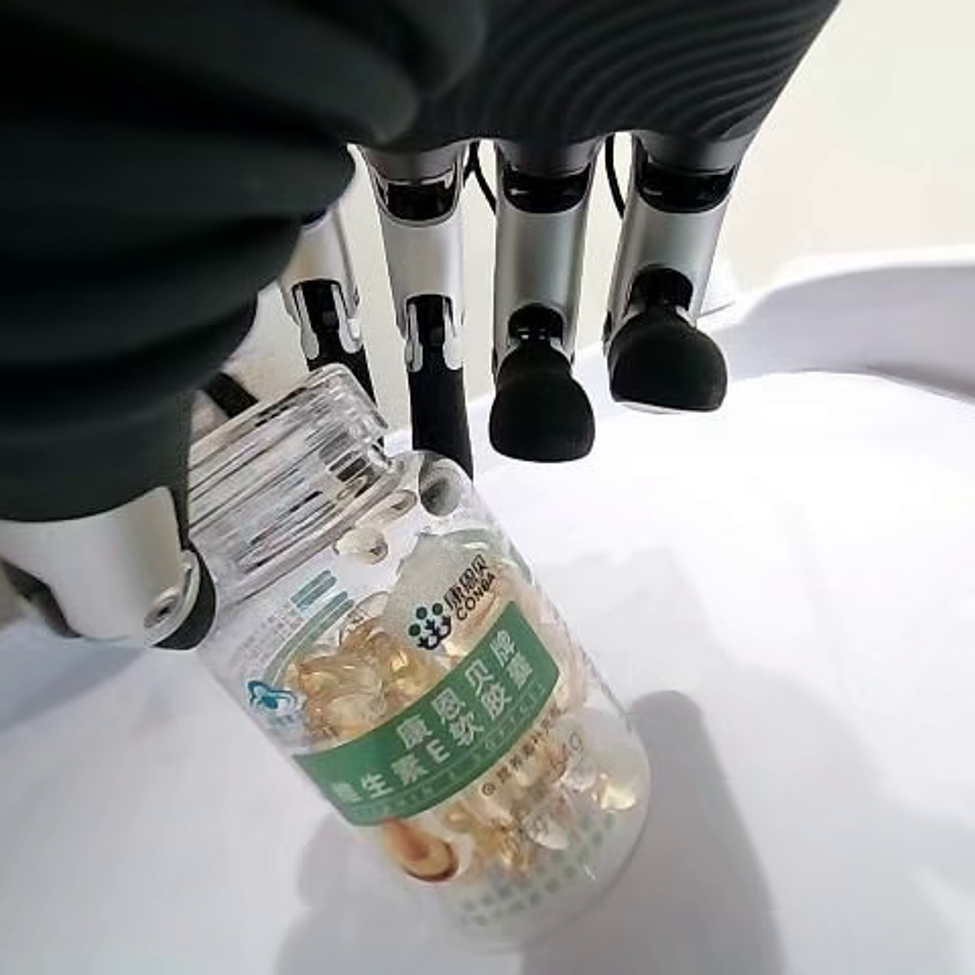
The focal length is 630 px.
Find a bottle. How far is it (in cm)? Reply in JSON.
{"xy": [443, 754], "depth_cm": 8.2}
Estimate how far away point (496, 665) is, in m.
0.085
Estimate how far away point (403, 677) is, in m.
0.080
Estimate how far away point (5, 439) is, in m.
0.039
